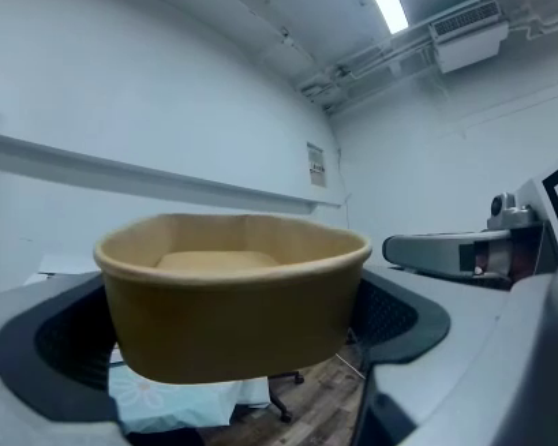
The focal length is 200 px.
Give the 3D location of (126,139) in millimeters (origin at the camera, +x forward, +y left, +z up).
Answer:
(908, 876, 449)

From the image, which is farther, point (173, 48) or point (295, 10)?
point (295, 10)

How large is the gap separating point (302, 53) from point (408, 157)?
6.259 feet

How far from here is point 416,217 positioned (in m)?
2.553

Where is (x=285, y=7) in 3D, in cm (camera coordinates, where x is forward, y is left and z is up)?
(136.5, -18.7, 209.1)

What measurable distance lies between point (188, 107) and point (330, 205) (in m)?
2.227

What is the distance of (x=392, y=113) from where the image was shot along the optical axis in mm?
2566

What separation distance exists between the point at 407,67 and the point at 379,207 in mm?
2062

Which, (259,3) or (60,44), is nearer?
(60,44)

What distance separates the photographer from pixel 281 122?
2100 millimetres

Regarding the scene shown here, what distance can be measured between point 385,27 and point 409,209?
2.229m

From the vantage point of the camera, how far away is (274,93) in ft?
6.723

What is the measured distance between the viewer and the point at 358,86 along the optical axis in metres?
2.698

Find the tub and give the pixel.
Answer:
(229, 295)

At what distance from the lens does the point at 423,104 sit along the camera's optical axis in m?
2.284

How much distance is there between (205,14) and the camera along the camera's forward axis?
1.204m

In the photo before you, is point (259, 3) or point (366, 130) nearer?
point (259, 3)

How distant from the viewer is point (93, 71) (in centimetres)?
68.5
